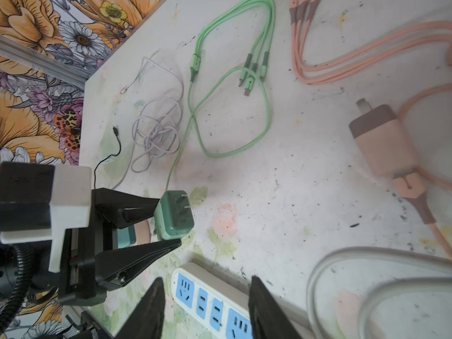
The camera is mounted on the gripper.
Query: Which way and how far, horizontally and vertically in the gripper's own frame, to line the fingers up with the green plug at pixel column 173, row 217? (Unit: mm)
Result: The sideways and vertical offset from the gripper's axis to the green plug at pixel column 173, row 217 is 35 mm left and 29 mm down.
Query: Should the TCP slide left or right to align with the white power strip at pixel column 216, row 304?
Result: Right, judging by the image.
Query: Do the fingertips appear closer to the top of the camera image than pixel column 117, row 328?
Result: Yes.
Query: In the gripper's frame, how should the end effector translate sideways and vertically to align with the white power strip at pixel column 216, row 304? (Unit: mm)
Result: It's 11 mm right and 150 mm down in the gripper's frame.
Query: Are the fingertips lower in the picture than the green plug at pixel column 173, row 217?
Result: Yes.
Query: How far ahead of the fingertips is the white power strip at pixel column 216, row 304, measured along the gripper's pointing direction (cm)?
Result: About 8.4 cm along the axis.
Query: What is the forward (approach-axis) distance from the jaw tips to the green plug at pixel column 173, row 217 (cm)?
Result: Close to 8.9 cm.
